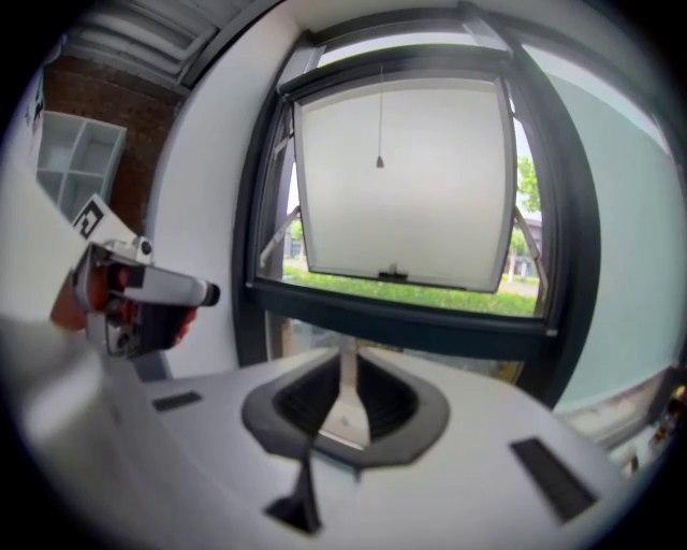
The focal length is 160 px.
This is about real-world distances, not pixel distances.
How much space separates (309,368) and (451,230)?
0.601 meters

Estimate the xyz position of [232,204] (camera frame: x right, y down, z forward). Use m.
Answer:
(-0.383, -0.219, 0.451)

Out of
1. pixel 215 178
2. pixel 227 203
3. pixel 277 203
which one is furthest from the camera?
pixel 277 203

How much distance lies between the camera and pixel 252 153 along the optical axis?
44.4cm

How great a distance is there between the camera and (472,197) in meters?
0.430

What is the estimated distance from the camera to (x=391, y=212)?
561mm

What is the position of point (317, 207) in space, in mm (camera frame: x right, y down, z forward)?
(-131, -273, 673)

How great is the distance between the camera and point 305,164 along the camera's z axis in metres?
0.618

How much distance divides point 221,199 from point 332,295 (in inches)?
18.20

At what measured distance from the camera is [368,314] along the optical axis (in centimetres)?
33.7

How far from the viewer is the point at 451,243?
1.678ft

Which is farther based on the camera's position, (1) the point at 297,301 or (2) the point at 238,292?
(2) the point at 238,292

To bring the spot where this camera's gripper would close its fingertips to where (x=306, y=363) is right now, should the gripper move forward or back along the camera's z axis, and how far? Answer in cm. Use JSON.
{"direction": "back", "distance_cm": 2.8}

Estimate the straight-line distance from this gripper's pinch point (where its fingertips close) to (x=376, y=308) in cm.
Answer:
23.4

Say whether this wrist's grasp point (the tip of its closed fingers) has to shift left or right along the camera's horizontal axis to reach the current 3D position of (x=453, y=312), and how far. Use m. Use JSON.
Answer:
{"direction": "right", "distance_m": 0.215}

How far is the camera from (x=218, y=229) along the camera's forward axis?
16.53 inches

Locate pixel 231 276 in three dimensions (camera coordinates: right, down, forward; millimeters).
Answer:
(-391, 22, 477)

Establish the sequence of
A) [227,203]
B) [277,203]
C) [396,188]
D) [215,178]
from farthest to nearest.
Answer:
[277,203]
[396,188]
[227,203]
[215,178]

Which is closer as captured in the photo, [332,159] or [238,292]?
[238,292]

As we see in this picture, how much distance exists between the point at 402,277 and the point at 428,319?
318mm

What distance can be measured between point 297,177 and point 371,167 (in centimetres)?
30.6

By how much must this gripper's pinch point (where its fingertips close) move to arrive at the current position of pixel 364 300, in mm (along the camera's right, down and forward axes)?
(45, 13, 241)

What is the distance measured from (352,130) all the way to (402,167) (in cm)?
24.0

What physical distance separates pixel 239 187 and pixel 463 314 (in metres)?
0.725

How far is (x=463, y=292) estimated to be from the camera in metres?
0.521

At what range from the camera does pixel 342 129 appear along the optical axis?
1.667 ft

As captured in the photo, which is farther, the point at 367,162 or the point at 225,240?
the point at 367,162
